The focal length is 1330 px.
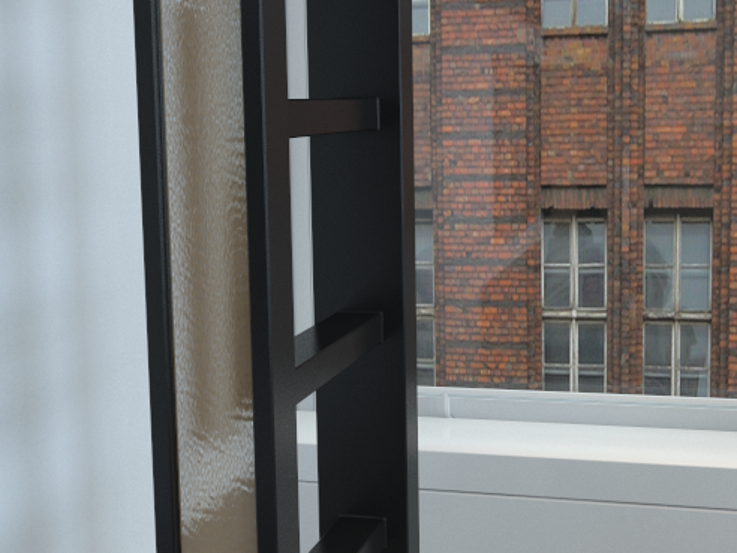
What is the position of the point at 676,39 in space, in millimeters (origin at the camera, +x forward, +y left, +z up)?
(2749, -615, 476)

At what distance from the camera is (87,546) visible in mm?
2005

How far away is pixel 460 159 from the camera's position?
2.88 metres

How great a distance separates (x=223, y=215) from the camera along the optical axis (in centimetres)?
117

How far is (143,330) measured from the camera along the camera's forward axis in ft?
7.22

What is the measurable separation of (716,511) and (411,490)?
99 cm

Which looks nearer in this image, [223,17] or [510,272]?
[223,17]

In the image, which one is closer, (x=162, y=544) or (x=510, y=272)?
(x=162, y=544)

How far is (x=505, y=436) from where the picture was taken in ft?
8.99

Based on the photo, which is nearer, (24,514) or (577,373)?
(24,514)

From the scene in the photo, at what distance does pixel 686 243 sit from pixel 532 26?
1.80ft

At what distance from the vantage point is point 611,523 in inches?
101

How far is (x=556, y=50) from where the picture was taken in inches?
111

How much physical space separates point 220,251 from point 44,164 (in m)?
0.77

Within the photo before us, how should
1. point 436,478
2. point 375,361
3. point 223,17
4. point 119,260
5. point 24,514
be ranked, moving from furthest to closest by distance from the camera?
point 436,478 > point 119,260 > point 24,514 > point 375,361 > point 223,17

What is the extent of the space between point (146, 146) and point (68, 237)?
2.63ft

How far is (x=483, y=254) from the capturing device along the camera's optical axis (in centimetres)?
290

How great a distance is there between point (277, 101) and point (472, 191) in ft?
5.70

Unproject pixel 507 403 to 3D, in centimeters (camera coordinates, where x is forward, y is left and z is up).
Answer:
(292, -30, -28)

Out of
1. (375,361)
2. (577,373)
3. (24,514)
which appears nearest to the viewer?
(375,361)

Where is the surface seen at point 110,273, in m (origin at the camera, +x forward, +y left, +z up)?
(2.07, 0.41, 0.00)

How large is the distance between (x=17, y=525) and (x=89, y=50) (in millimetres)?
718

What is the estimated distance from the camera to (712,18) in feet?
8.95
